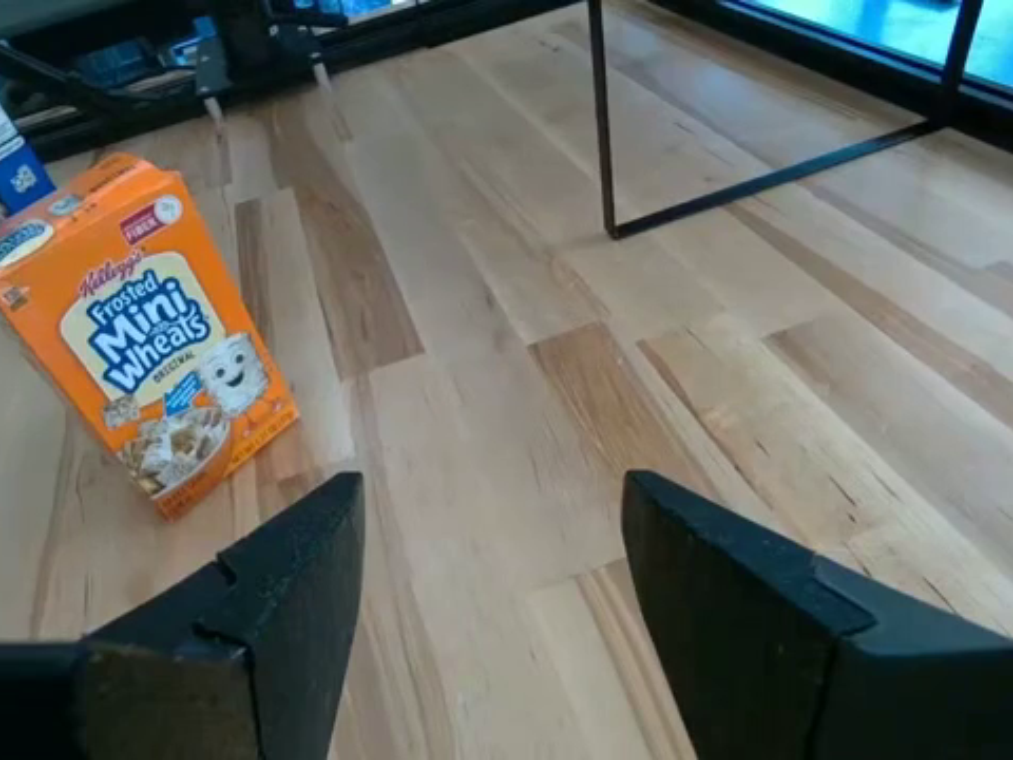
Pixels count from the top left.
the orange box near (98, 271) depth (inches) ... 9
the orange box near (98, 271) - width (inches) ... 3
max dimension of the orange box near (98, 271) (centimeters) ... 13
